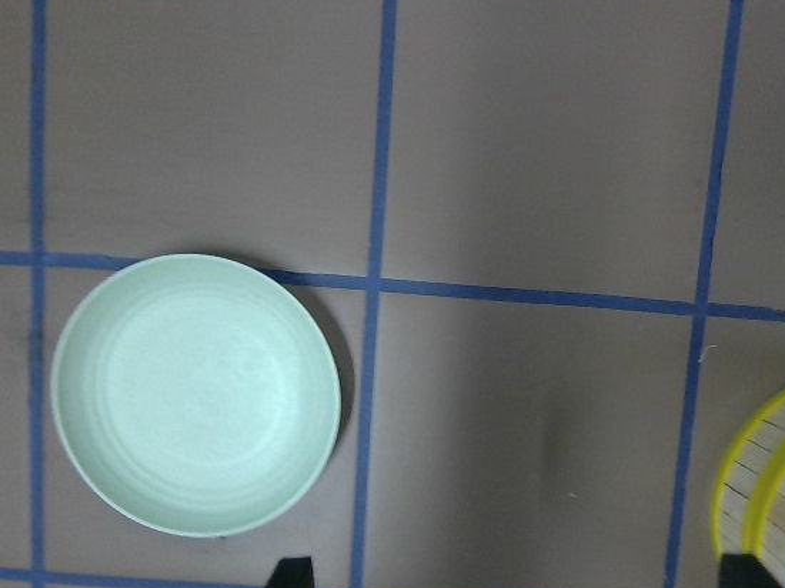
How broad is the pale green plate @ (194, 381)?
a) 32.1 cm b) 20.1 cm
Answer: b)
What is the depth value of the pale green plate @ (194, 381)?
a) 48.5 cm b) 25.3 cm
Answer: a)
